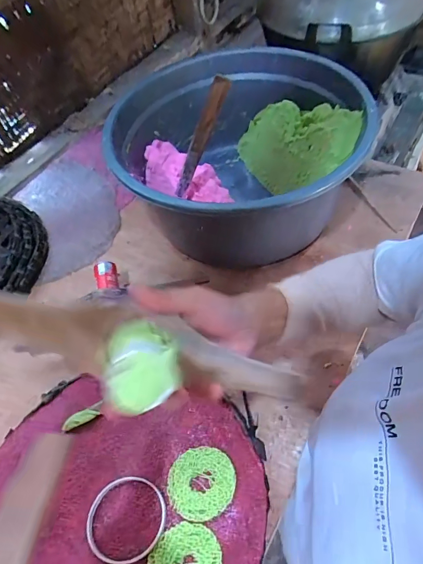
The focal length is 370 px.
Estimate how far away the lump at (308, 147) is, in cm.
67.3
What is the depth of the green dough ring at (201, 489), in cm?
44.7
